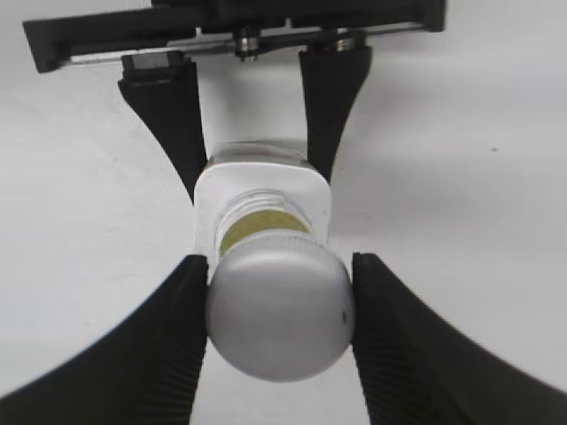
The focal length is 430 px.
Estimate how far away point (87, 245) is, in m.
0.270
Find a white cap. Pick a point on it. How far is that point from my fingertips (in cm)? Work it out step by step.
Where the fingertips would meet: at (281, 287), depth ≈ 12.1 cm
White cap: at (280, 305), depth ≈ 10.8 cm
Forward = object depth - fingertip depth = 10.8 - 12.1 = -1.3 cm
Right of the fingertips ≈ 0.0 cm
Down from the fingertips ≈ 0.1 cm
Distance = sqrt(forward^2 + right^2 + down^2) = sqrt((-1.3)^2 + 0.0^2 + 0.1^2) = 1.3 cm
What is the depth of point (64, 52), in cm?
17.2
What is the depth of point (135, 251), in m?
0.273
